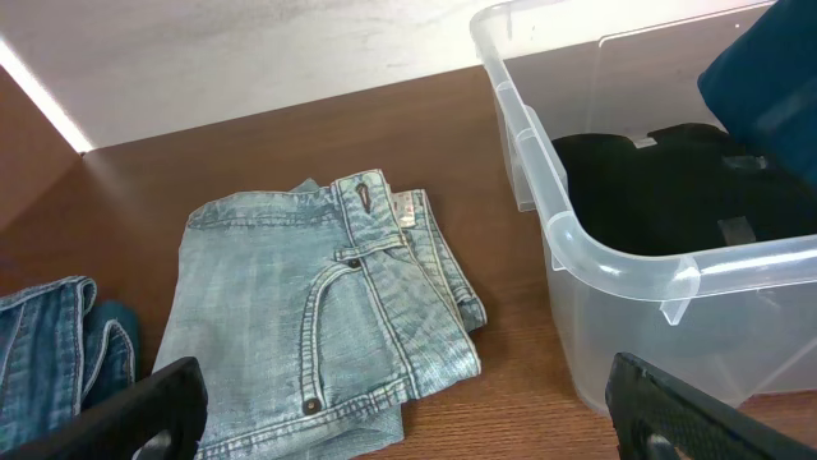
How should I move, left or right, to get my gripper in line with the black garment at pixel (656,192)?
right

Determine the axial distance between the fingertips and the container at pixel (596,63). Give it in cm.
roughly 28 cm

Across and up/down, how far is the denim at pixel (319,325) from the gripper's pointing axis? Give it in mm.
left: 57 mm; down: 98 mm

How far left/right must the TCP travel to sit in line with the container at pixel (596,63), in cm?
right: 15 cm

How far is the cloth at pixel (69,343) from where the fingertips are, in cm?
roughly 27 cm

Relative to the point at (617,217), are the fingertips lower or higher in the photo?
lower

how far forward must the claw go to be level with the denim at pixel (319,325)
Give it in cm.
roughly 14 cm

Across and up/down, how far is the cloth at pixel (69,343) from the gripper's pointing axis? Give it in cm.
left: 21 cm; down: 10 cm

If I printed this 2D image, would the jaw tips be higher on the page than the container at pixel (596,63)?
no

